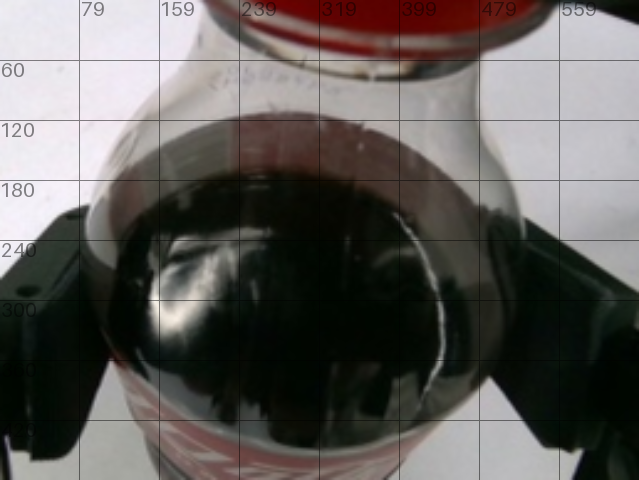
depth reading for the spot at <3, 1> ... 32.4 cm
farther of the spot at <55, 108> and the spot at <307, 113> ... The spot at <55, 108>
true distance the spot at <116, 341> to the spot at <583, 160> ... 30.7 cm
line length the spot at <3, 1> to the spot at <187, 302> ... 36.0 cm
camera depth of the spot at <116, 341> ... 7.7 cm
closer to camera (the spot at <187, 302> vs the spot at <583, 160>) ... The spot at <187, 302>
